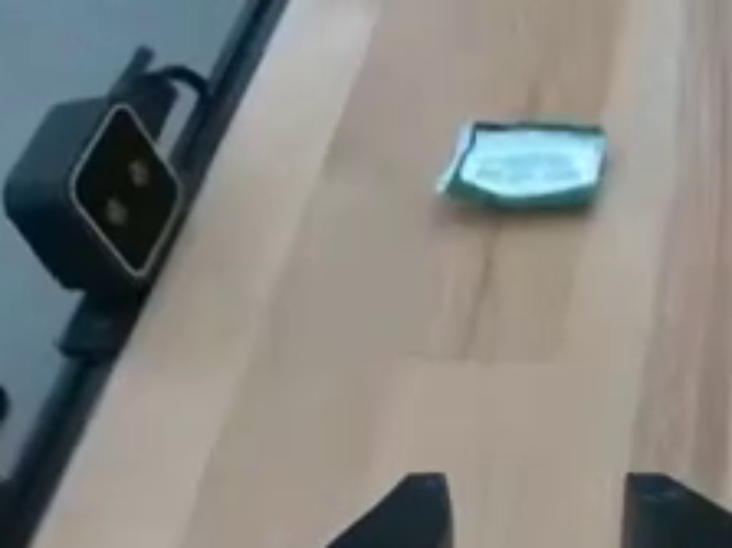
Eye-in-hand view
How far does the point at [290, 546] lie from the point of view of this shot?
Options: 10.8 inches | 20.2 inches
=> 10.8 inches
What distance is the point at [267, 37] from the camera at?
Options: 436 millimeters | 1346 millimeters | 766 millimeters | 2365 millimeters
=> 436 millimeters
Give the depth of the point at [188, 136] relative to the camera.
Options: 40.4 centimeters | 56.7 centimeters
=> 40.4 centimeters
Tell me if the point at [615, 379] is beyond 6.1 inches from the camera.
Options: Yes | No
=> Yes
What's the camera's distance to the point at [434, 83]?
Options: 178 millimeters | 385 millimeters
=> 385 millimeters
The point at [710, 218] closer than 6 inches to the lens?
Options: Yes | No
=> No
